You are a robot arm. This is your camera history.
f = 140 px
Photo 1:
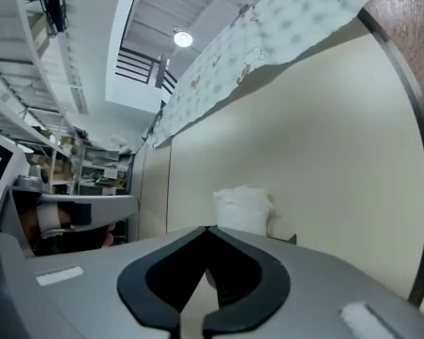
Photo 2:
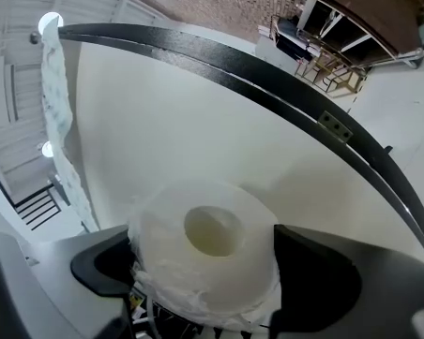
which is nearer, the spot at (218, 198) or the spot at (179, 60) the spot at (218, 198)
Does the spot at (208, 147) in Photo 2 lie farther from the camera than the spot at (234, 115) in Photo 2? yes
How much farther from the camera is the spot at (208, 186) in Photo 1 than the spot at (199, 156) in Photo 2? 0.28 meters
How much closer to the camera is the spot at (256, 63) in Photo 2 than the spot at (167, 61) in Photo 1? 2.76 meters
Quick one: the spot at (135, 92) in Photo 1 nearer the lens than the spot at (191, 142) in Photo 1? no
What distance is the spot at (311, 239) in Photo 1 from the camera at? ~0.21 meters
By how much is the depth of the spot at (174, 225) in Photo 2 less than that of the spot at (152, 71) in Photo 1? 2.62 meters
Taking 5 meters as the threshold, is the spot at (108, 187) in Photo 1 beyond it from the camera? no
